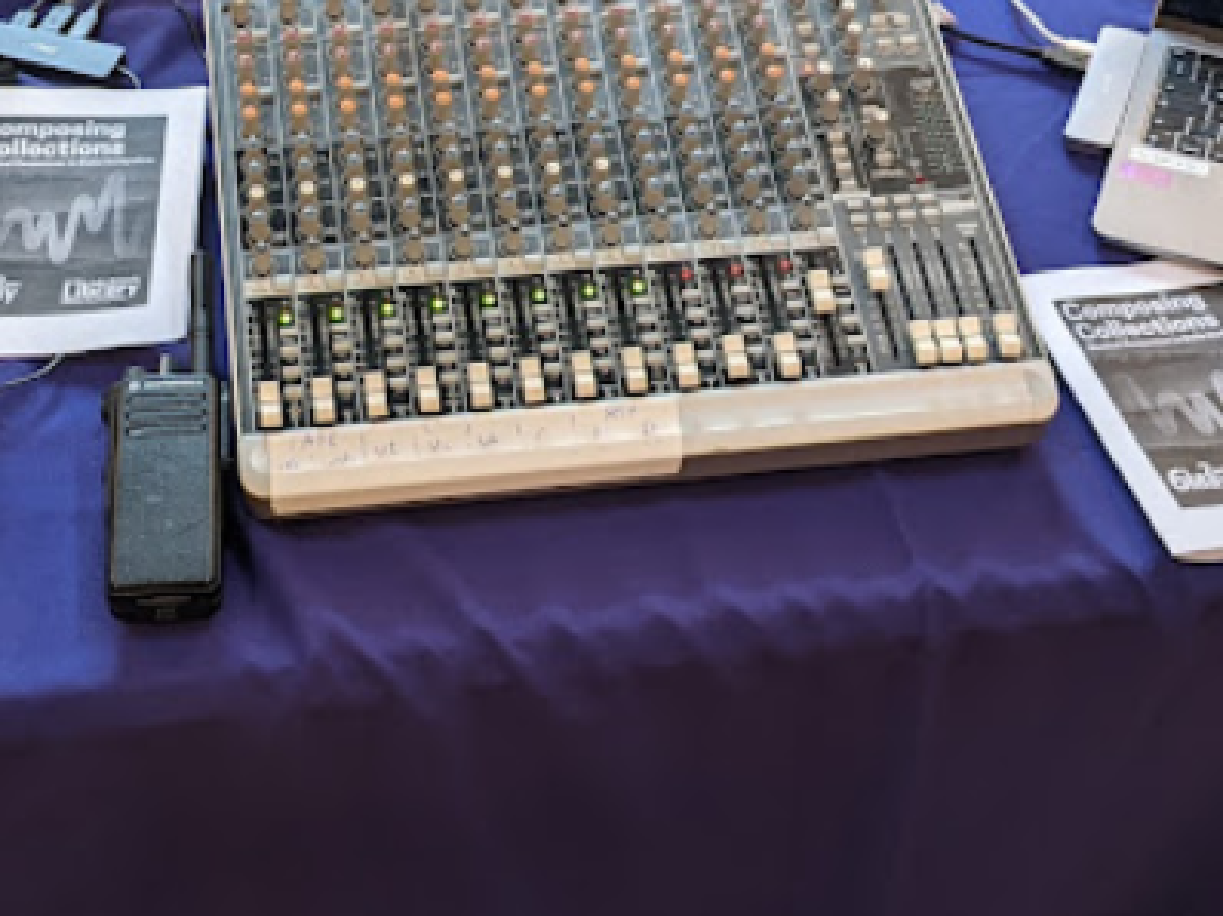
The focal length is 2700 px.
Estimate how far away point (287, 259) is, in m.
1.290
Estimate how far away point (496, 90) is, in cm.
135.4
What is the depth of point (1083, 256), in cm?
139.3
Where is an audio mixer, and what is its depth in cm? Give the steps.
Pixel: (594, 176)
Edge pixels: (219, 127), (1000, 232)
Size in the image = √((1000 − 219)² + (232 − 127)²) = 788 px
True size ≈ 38.7 cm
Distance from the camera = focal length × true size / size in the image = 2700 × 38.7 / 788 = 132.6 cm
